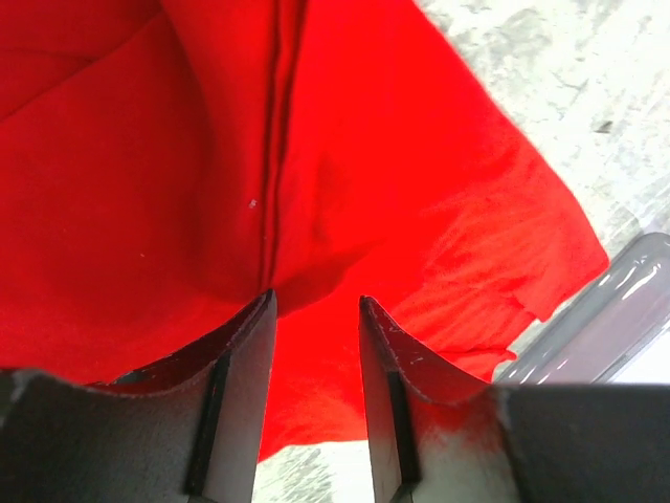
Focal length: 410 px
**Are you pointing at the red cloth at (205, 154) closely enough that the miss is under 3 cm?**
no

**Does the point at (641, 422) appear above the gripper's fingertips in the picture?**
no

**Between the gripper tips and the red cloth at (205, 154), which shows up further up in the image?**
the red cloth at (205, 154)

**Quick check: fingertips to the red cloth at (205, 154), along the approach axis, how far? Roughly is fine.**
2 cm

